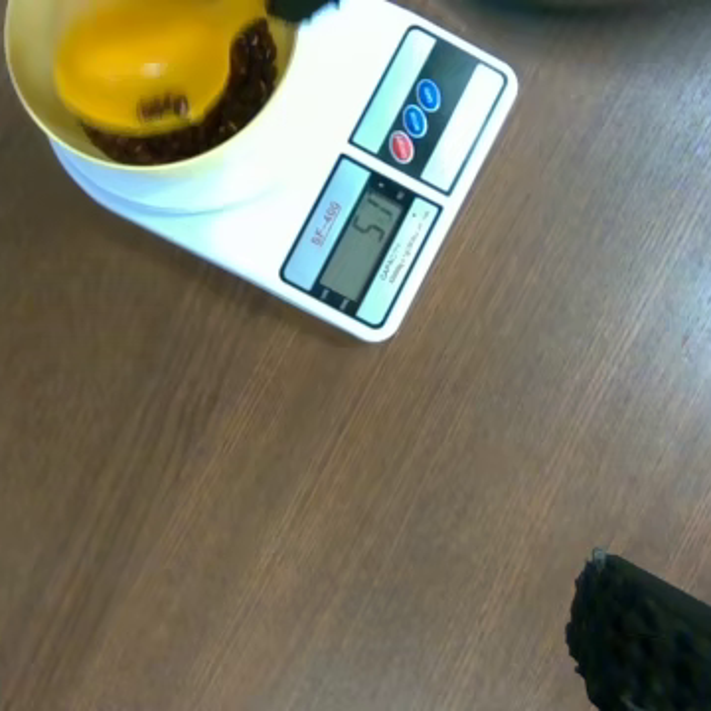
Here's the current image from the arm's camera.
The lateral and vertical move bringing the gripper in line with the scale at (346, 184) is 1.1in to the right and 0.4in up.
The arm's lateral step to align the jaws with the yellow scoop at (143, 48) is 2.2in to the left.
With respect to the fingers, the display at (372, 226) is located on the right.
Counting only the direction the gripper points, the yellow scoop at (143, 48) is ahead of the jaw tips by 8.2in.
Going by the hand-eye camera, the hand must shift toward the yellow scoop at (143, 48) up.
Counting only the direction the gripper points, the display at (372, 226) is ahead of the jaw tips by 9.2in.
